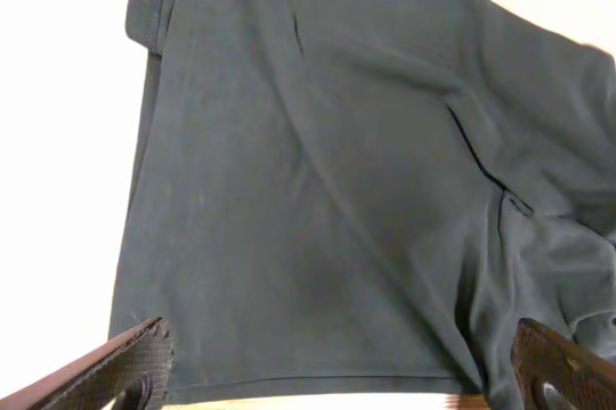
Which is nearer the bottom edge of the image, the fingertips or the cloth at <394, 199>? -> the fingertips
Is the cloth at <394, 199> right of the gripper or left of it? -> right
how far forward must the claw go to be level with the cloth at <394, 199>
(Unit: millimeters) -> 216 mm
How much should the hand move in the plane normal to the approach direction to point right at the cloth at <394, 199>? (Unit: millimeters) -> right: 42 mm and down: 63 mm
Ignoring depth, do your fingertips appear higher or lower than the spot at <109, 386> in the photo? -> higher
